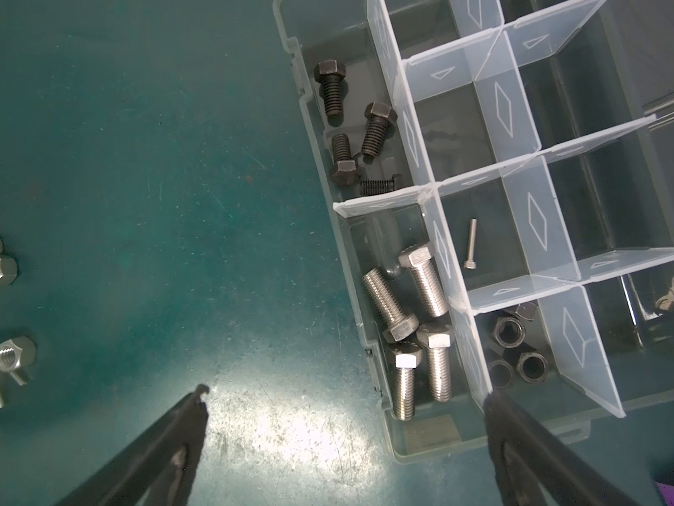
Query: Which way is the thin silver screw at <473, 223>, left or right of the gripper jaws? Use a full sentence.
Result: Compared with the jaws, the thin silver screw at <473, 223> is off to the right.
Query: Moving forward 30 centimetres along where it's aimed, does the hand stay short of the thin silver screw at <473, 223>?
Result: no
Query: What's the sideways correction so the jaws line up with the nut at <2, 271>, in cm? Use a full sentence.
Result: The arm's lateral step to align the jaws with the nut at <2, 271> is 29.2 centimetres left.
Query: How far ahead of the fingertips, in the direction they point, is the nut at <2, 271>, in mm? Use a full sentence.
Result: The forward distance from the fingertips along the gripper's pointing direction to the nut at <2, 271> is 154 millimetres.
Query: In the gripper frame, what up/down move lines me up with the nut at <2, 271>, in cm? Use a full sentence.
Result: The up/down move of the end effector in its own frame that lines it up with the nut at <2, 271> is 4.2 centimetres down.
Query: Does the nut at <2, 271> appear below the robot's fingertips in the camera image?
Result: No.
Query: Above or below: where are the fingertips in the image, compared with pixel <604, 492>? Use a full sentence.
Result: The fingertips appear above pixel <604, 492> in the image.
